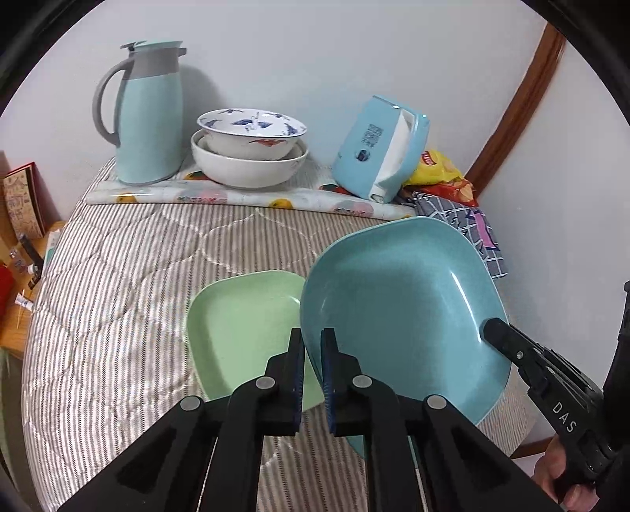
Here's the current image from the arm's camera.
<question>ok so the surface at 434,453 and the surface at 146,101, which one is further away from the camera in this shot</question>
<answer>The surface at 146,101.</answer>
<question>Next: depth of the surface at 177,145 minus depth of the surface at 214,297.</question>
<answer>9.2 cm.</answer>
<question>depth from camera for the surface at 487,166</question>
<answer>55.4 cm.</answer>
<question>At what distance from the camera does the surface at 236,101 appear?</question>
<answer>36.4 cm.</answer>
<question>Is it more than 15 cm from the camera to the surface at 267,222? Reply YES or NO.</question>
<answer>YES.</answer>
